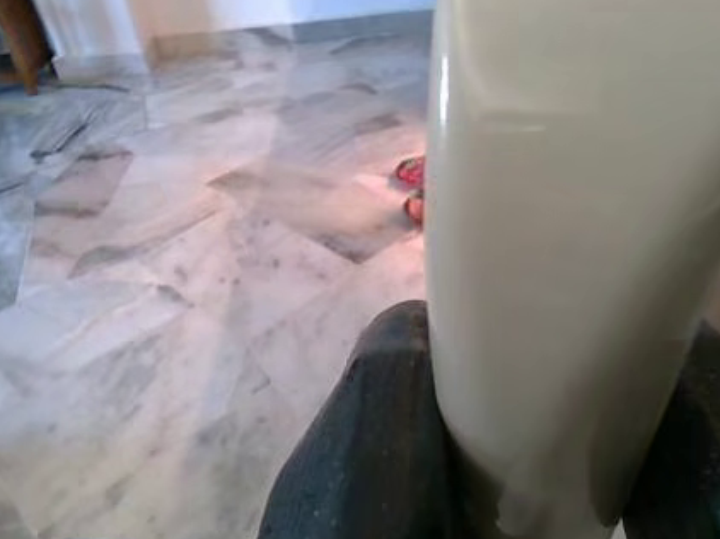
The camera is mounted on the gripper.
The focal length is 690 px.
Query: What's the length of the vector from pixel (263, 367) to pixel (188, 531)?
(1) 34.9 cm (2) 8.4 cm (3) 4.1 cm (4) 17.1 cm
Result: (1) 34.9 cm
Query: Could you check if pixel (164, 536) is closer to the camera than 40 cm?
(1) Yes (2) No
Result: (2) No
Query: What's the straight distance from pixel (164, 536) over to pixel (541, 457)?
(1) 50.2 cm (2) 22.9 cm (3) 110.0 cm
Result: (3) 110.0 cm
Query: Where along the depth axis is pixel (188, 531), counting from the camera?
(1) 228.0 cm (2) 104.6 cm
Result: (2) 104.6 cm
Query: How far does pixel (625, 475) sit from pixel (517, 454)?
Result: 1.2 cm
